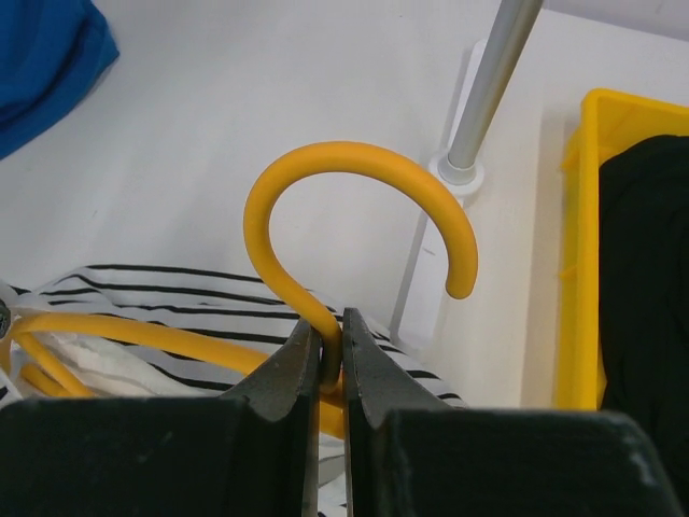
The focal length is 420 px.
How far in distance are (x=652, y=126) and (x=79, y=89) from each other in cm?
59.2

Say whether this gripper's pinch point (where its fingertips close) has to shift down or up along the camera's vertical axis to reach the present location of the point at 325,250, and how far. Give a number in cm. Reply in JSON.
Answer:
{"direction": "up", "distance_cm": 3.1}

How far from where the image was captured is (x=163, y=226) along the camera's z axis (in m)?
0.393

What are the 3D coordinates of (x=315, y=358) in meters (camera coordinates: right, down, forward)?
(-0.007, 0.023, 0.099)

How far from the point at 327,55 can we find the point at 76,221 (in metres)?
0.321

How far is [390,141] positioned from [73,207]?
1.042ft

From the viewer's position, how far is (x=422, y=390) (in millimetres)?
82

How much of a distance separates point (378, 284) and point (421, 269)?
0.041 m

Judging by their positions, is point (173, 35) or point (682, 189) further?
point (173, 35)

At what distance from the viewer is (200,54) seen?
478 millimetres

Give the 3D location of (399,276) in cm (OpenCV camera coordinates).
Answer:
(5.1, 1.3, 38.6)

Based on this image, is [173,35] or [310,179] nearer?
[310,179]

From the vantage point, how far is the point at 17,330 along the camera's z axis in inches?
7.17

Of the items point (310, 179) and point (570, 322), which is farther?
point (310, 179)

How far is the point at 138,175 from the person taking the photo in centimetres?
41.3

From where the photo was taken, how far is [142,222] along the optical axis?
394 millimetres

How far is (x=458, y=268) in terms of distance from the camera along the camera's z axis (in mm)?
101

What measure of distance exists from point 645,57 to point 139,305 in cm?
63.8

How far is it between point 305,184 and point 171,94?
0.608 feet

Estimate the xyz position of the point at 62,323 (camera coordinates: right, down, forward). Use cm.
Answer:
(-11.4, 2.5, 16.8)

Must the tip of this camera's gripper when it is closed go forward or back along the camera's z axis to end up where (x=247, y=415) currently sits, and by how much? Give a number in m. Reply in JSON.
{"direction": "back", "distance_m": 0.114}

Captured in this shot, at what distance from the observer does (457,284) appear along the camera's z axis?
0.106 meters

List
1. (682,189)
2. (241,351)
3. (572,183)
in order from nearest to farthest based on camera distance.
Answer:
(241,351) → (682,189) → (572,183)

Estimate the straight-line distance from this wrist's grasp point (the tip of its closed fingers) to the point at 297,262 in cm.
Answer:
24.1

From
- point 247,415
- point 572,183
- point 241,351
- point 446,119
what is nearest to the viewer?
point 247,415

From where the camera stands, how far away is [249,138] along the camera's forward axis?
437 mm

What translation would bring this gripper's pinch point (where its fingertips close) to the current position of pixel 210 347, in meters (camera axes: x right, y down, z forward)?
(-0.044, 0.010, 0.001)
